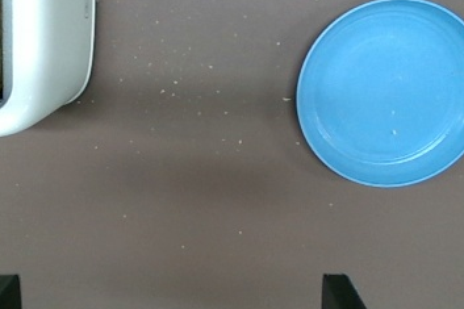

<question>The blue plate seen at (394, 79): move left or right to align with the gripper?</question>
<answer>left</answer>
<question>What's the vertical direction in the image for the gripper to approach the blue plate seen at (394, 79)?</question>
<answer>up</answer>
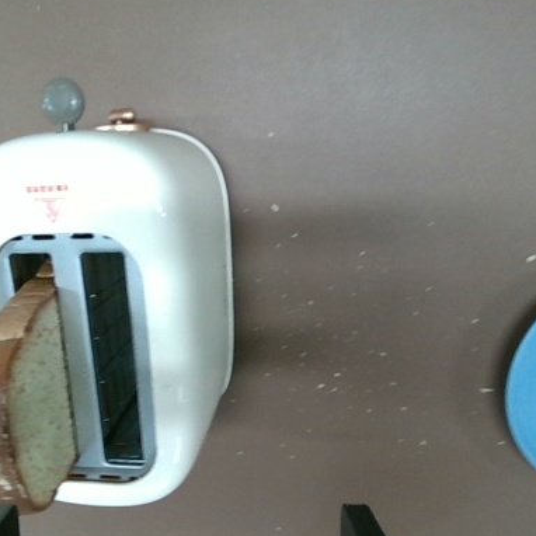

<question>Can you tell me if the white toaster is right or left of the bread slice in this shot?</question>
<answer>right</answer>
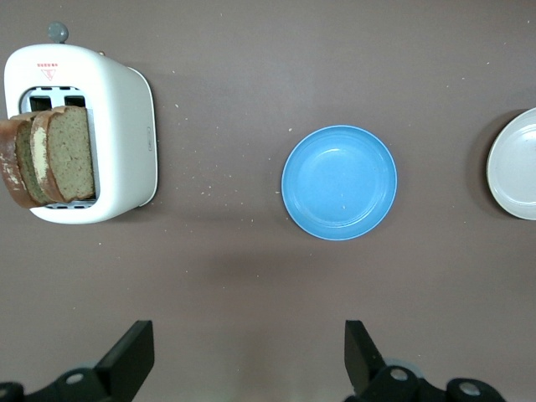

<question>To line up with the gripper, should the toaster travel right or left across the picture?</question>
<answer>right</answer>
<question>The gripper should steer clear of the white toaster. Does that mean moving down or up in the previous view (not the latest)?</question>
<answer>down</answer>
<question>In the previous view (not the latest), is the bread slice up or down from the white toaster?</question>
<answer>down</answer>
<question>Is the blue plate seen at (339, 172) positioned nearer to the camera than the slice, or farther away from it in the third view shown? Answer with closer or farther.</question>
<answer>farther</answer>
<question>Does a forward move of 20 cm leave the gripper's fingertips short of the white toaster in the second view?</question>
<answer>no</answer>
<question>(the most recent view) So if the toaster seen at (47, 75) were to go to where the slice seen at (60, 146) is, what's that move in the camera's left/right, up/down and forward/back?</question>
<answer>right: 3.8 cm, down: 9.0 cm, back: 3.4 cm</answer>
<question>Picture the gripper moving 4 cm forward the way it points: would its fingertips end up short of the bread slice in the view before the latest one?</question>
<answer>yes</answer>
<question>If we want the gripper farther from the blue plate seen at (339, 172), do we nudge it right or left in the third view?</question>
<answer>left</answer>
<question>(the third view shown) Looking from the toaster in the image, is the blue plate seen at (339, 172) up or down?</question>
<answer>down</answer>
